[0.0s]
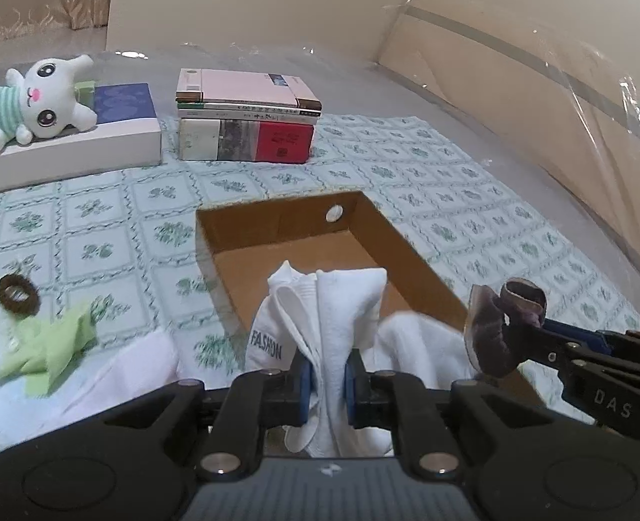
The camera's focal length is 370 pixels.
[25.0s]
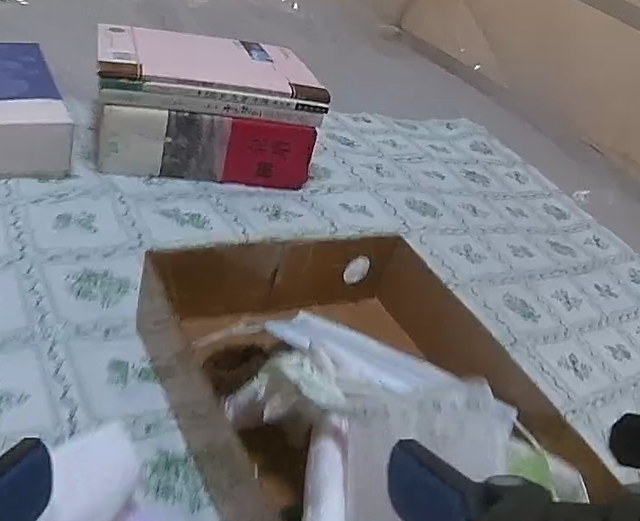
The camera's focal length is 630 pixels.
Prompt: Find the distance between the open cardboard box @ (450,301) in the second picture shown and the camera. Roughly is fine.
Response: 46 cm

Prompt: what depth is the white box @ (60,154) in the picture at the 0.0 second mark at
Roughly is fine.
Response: 42 cm

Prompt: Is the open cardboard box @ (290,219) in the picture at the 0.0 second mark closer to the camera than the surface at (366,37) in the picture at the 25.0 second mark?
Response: Yes

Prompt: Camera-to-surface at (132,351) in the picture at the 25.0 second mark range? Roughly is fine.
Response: 40 cm

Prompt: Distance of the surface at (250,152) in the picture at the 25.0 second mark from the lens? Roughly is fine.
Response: 63 cm

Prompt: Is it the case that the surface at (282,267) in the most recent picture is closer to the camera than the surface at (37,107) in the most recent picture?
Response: Yes

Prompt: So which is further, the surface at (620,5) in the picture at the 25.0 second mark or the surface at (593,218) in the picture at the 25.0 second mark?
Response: The surface at (620,5) in the picture at the 25.0 second mark

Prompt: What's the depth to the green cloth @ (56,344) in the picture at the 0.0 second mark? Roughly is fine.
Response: 25 cm

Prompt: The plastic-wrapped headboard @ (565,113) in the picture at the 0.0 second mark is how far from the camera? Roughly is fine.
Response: 95 cm

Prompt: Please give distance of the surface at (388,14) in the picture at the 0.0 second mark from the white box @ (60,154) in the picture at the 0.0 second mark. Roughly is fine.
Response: 155 cm

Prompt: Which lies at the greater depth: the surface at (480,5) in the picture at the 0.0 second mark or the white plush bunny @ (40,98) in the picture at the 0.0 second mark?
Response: The surface at (480,5) in the picture at the 0.0 second mark

